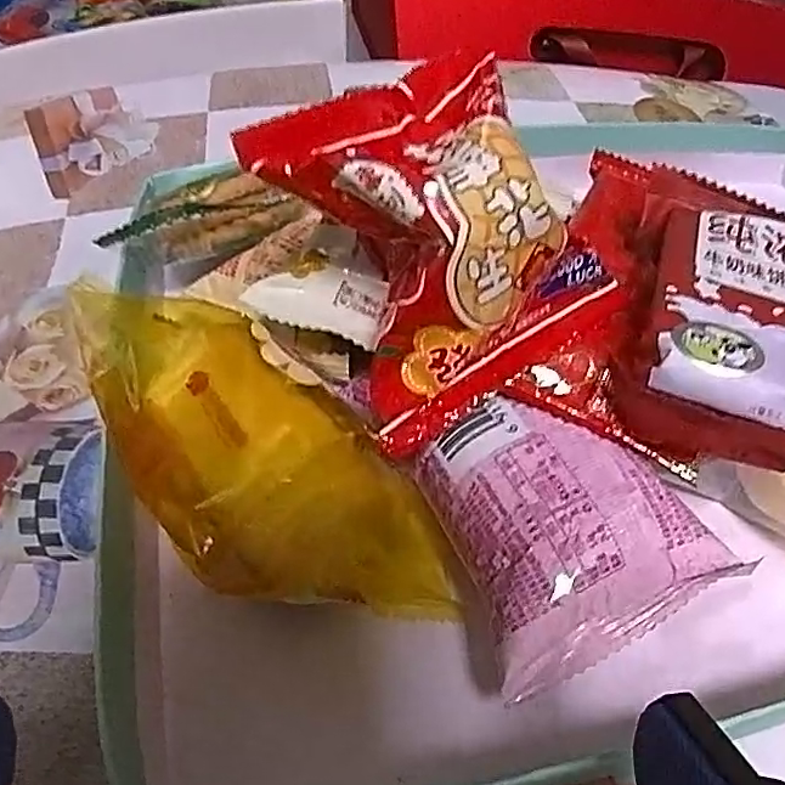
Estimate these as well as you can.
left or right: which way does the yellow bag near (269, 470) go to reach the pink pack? right
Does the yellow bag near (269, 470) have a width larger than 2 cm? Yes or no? yes
